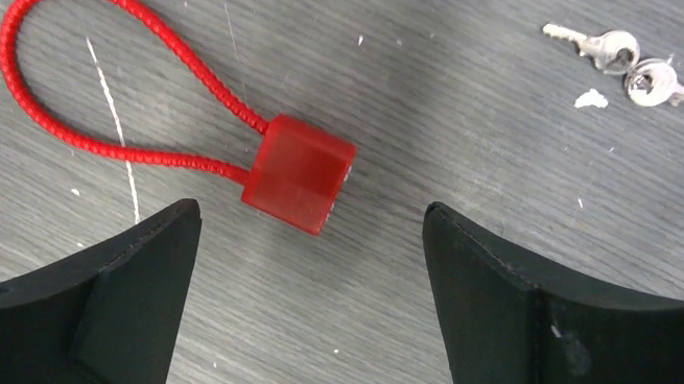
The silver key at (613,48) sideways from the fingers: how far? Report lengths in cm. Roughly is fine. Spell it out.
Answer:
right by ten centimetres
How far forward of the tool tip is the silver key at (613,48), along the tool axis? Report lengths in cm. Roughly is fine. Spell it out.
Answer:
four centimetres
